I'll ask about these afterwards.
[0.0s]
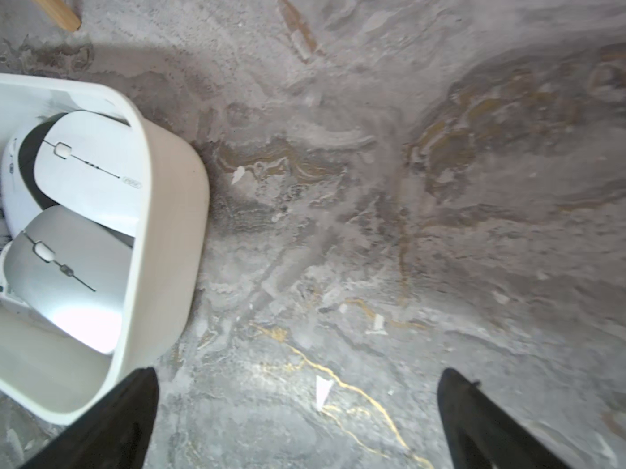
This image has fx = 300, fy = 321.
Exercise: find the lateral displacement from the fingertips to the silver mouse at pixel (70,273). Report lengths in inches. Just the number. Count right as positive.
-5.2
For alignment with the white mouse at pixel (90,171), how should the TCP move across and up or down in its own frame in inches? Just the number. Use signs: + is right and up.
[-4.9, 1.1]
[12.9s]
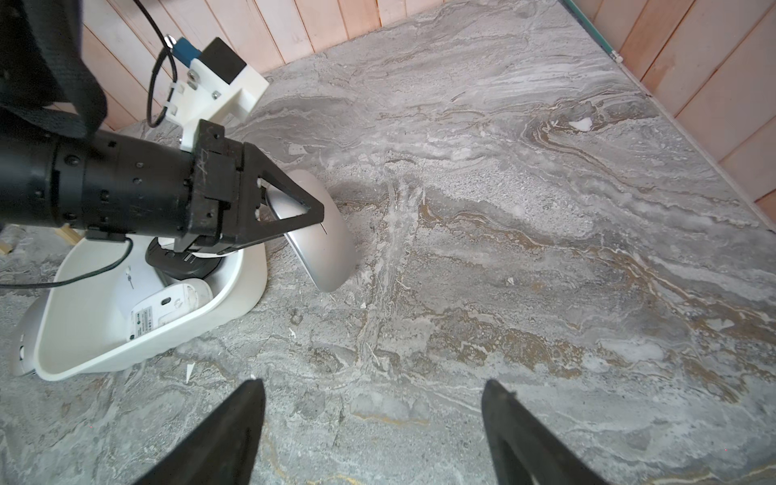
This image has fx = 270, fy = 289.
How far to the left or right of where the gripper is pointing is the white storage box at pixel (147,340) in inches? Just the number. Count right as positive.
-8.6
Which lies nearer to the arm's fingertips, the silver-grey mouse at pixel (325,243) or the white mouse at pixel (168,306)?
silver-grey mouse
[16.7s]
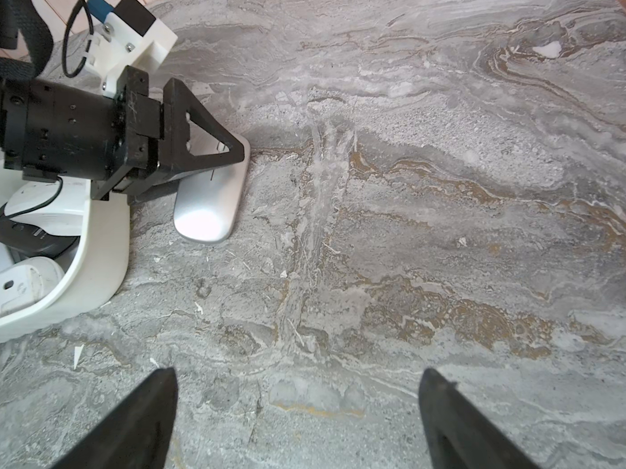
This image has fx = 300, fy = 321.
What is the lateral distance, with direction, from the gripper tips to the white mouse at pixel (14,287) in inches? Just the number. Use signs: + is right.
-10.5
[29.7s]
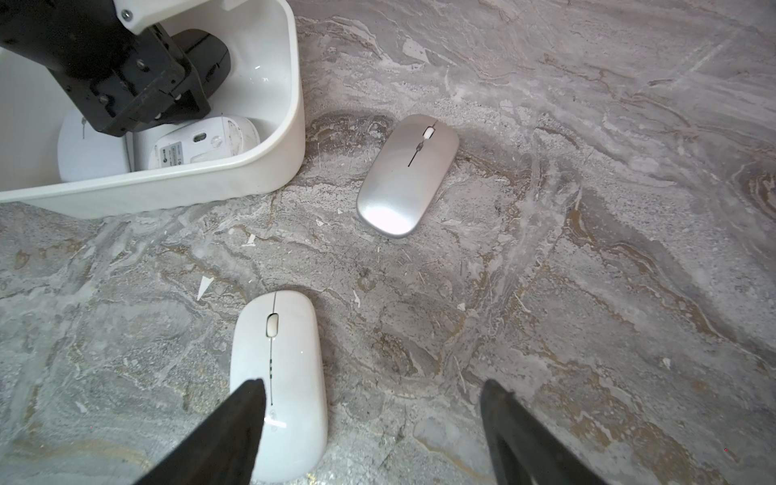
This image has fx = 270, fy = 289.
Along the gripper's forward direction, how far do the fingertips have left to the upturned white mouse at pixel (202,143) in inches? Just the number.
6.6
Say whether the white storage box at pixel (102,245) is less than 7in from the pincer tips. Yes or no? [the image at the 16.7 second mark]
no
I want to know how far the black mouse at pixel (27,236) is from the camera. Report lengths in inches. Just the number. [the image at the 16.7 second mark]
12.2
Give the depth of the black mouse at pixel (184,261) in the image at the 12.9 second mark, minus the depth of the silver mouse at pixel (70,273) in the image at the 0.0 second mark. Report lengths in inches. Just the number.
6.2
